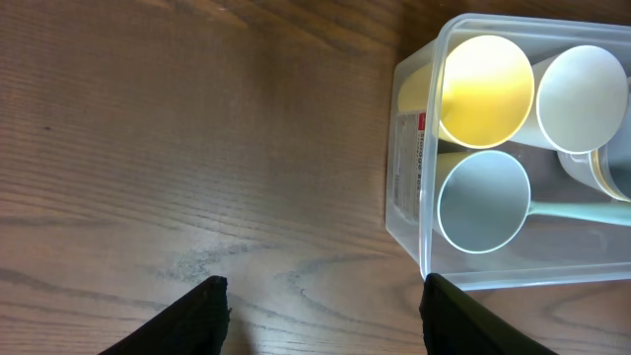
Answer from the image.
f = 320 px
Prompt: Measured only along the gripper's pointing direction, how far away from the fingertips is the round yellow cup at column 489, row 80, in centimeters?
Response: 18.9 centimeters

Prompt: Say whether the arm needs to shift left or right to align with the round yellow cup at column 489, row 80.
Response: right

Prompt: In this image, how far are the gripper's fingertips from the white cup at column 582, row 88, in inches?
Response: 10.4 inches

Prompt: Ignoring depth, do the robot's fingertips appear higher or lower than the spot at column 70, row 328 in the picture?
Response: higher

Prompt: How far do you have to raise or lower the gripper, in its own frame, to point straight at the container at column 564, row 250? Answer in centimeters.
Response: 16.5 centimeters down

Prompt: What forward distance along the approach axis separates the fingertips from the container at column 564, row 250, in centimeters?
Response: 22.2 centimeters

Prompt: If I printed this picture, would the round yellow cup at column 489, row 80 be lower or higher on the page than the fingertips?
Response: higher

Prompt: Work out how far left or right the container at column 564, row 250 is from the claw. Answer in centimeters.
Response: 28.4 centimeters to the right

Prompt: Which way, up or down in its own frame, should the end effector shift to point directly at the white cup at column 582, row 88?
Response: up

